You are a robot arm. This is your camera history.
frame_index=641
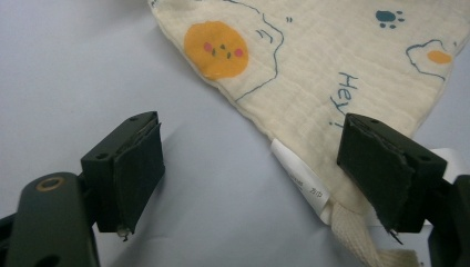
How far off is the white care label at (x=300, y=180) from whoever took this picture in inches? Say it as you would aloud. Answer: Four inches
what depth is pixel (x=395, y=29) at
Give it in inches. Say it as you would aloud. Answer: Five inches
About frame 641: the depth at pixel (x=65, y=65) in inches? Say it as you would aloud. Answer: Five inches
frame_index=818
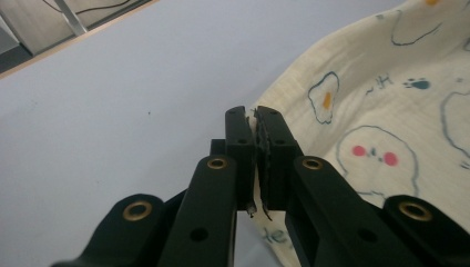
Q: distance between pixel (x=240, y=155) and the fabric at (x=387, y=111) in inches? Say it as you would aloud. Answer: Five inches
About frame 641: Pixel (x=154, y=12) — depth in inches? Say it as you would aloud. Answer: Five inches
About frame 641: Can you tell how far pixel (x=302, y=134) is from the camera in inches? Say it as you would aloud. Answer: Four inches
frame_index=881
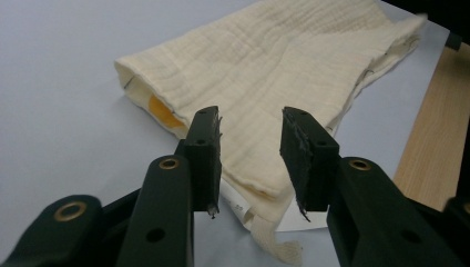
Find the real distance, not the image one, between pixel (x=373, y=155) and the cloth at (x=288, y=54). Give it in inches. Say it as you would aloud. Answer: Five inches
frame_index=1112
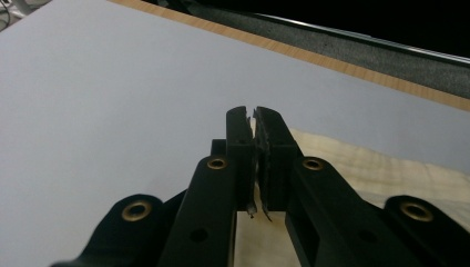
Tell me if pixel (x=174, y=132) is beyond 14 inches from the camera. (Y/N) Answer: N
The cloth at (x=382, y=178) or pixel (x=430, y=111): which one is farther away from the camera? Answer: Pixel (x=430, y=111)
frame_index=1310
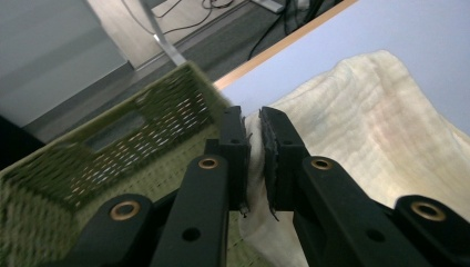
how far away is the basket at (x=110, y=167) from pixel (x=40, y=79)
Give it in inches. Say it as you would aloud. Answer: Fifty-two inches
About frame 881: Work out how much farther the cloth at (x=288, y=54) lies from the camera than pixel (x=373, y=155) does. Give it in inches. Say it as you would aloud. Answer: Two inches
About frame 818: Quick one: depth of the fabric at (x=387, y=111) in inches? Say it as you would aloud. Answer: Six inches
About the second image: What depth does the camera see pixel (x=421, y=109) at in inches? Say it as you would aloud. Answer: Six inches
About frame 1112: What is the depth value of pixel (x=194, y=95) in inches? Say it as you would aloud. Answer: Eight inches
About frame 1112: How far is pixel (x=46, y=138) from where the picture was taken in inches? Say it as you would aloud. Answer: Seven inches
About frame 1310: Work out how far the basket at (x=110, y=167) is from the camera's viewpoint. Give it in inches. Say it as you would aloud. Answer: Fourteen inches
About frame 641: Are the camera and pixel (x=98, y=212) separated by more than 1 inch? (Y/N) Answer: Y
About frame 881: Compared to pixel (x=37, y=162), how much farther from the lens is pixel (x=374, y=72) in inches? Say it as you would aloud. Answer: Four inches
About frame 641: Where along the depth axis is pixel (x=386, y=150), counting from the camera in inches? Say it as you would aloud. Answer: Three inches
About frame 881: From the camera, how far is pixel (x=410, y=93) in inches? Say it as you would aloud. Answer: Nine inches
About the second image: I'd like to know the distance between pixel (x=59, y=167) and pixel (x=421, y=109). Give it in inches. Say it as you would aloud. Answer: Ten inches
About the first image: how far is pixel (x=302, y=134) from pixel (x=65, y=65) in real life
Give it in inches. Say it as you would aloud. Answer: Five inches
